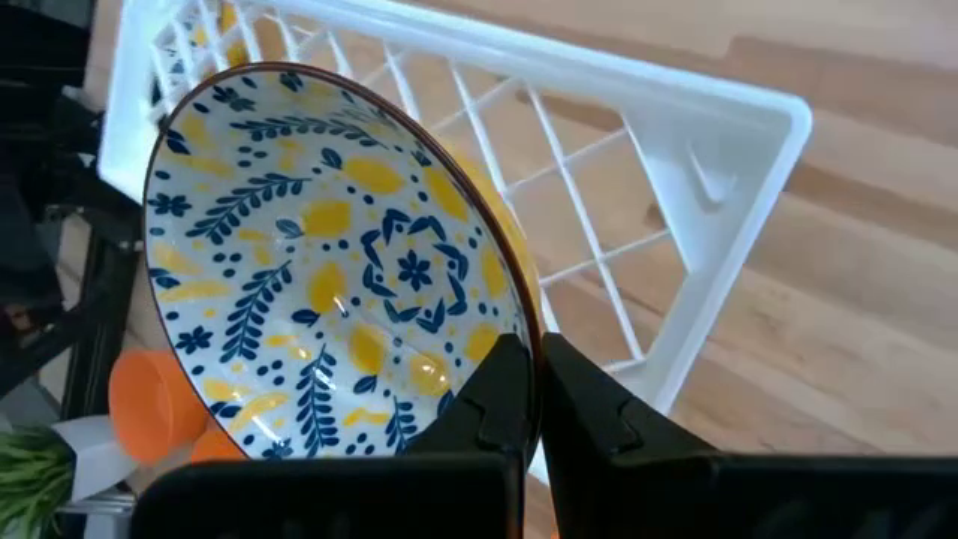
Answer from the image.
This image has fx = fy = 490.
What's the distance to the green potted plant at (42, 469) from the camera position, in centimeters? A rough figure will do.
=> 50cm
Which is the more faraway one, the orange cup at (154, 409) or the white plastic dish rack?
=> The orange cup
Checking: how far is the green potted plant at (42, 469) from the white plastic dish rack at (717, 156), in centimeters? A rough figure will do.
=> 69cm
